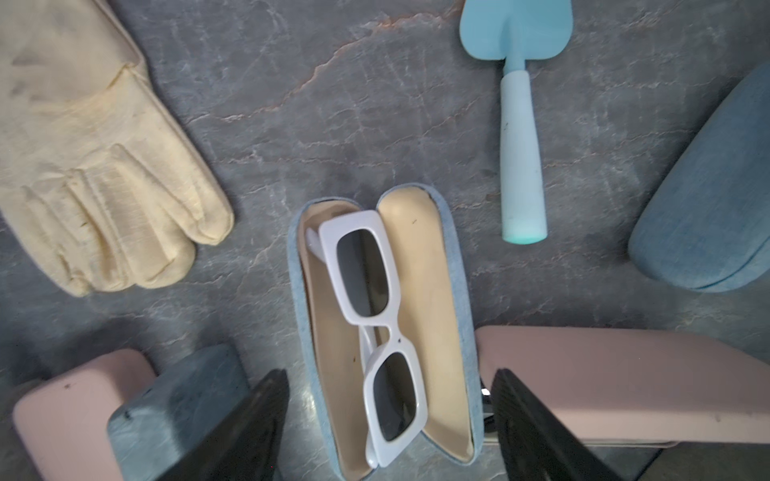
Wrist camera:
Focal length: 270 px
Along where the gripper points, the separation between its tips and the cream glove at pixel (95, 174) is 0.11 metres.
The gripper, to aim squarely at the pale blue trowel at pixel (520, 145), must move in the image up.
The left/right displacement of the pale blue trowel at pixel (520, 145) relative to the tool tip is 0.08 metres to the right.
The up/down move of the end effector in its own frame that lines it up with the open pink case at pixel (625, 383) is 0.03 metres down.
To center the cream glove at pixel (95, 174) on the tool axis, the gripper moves 0.20 metres to the left and 0.04 metres up.
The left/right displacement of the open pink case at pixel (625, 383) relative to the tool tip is 0.11 metres to the right.
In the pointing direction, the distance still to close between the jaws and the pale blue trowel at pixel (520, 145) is 0.11 metres.
